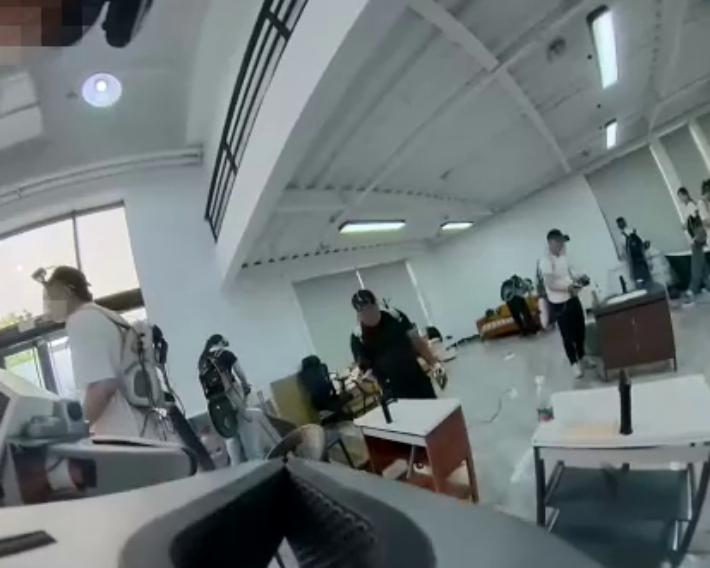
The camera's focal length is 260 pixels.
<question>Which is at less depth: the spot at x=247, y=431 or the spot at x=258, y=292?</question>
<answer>The spot at x=247, y=431.</answer>
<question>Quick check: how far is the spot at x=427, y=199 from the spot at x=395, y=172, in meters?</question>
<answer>1.19 m.</answer>
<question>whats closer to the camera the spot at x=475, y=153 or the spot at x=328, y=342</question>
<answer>The spot at x=475, y=153.</answer>
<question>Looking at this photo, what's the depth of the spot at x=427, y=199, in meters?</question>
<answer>4.07 m.</answer>
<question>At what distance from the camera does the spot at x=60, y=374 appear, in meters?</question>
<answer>2.00 m.</answer>
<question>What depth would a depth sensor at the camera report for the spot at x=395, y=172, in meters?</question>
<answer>3.06 m.</answer>
